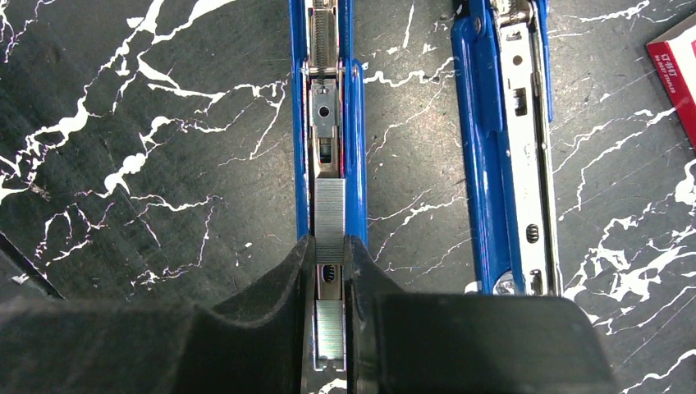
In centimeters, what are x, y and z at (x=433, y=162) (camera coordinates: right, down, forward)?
(4.1, -1.8, 17.2)

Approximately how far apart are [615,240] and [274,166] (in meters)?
0.176

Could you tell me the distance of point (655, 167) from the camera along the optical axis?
0.550 feet

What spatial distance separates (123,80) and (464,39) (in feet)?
0.517

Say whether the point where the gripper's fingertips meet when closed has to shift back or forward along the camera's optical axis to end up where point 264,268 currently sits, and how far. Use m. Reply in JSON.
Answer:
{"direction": "forward", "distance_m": 0.043}

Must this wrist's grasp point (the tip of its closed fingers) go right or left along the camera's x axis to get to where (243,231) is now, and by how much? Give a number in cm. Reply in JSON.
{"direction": "left", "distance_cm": 4.8}

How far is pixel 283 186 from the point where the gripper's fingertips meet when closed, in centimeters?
4.6

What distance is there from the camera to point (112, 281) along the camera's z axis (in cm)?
20.0

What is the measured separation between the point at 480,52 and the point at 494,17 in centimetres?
1.4

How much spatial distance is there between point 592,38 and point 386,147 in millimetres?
101

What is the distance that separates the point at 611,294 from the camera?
18.8 centimetres

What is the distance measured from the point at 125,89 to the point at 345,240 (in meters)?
0.130

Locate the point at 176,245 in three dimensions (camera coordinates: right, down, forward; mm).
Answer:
(-93, 24, 191)

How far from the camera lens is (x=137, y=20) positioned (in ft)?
0.524

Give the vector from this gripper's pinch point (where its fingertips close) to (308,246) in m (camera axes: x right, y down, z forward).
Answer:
(-0.006, -0.001, -0.023)

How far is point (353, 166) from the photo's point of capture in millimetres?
144

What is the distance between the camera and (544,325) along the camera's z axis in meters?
0.032

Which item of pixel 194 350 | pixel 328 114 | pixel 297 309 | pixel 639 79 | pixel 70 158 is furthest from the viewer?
pixel 70 158

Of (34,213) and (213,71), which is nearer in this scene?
(213,71)

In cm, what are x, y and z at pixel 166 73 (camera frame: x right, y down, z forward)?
(-8.6, -6.0, 16.6)

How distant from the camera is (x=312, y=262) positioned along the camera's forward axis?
0.120 metres

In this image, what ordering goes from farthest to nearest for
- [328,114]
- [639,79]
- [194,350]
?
1. [639,79]
2. [328,114]
3. [194,350]

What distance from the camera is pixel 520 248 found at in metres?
0.153

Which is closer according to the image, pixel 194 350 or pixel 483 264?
pixel 194 350

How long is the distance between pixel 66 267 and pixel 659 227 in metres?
0.316

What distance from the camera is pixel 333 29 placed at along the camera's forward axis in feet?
0.414
